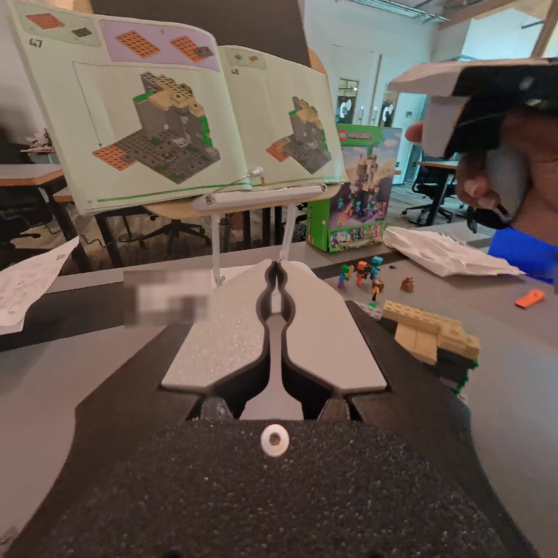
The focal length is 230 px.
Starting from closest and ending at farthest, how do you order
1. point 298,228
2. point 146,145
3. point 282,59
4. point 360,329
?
point 360,329 < point 146,145 < point 282,59 < point 298,228

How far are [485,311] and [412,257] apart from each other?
0.187 meters

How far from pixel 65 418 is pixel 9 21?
0.350m

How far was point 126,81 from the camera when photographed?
0.236 metres

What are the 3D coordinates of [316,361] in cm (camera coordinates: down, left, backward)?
(2.5, -1.1, -7.1)

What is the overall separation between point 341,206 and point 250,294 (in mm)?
494

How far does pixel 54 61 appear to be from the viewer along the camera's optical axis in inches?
8.29

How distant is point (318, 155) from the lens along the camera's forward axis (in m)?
0.370

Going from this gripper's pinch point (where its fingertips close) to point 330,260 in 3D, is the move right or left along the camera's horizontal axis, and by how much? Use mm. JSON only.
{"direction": "right", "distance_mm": 120}

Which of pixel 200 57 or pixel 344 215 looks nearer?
pixel 200 57

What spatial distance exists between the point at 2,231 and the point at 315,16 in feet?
16.380

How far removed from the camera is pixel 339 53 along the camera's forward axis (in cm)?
406.7

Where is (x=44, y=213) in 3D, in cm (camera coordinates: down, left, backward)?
(-41.3, 147.7, -147.4)

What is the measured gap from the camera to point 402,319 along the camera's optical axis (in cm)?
22.1

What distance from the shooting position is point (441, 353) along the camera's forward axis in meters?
0.199

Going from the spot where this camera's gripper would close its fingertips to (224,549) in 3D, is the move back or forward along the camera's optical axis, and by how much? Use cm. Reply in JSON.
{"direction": "back", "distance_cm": 10.7}

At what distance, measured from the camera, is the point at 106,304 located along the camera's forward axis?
375mm

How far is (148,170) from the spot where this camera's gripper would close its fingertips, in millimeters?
204

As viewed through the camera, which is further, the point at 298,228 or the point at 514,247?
the point at 298,228

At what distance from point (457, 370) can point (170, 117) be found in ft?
1.261

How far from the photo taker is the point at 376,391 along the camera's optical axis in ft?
0.207

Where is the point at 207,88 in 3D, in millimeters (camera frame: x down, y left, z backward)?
(-219, 82, -269)

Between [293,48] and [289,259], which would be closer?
[293,48]

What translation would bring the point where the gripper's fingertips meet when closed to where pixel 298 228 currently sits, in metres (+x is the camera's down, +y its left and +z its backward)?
(-0.587, -0.234, -2.638)

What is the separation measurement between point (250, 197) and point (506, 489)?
36.8cm

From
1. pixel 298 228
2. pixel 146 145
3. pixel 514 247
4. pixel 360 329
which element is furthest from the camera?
pixel 298 228

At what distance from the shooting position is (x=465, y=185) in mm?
196
